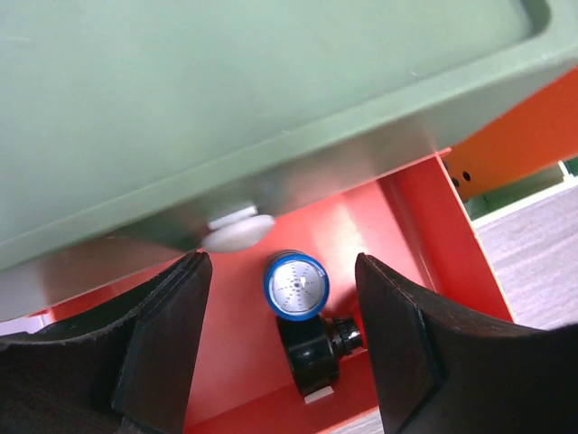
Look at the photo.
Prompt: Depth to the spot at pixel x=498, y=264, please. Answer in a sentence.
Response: From where the picture was taken, the spot at pixel x=498, y=264 is about 28.6 cm away.

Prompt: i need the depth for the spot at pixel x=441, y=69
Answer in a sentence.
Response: The spot at pixel x=441, y=69 has a depth from the camera of 7.4 cm.

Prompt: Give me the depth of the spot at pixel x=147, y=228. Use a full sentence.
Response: The camera's distance to the spot at pixel x=147, y=228 comes out to 7.8 cm.

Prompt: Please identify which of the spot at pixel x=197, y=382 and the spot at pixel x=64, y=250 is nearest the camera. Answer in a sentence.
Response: Of the spot at pixel x=197, y=382 and the spot at pixel x=64, y=250, the one in front from the camera's view is the spot at pixel x=64, y=250.

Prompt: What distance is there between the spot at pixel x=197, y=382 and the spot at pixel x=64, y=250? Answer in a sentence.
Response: The distance from the spot at pixel x=197, y=382 to the spot at pixel x=64, y=250 is 15.7 cm.

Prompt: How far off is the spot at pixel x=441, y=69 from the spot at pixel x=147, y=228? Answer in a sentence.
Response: The distance from the spot at pixel x=147, y=228 to the spot at pixel x=441, y=69 is 7.2 cm.

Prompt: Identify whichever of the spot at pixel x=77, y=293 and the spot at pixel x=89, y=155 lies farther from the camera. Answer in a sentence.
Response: Given the spot at pixel x=77, y=293 and the spot at pixel x=89, y=155, the farther one from the lens is the spot at pixel x=77, y=293.

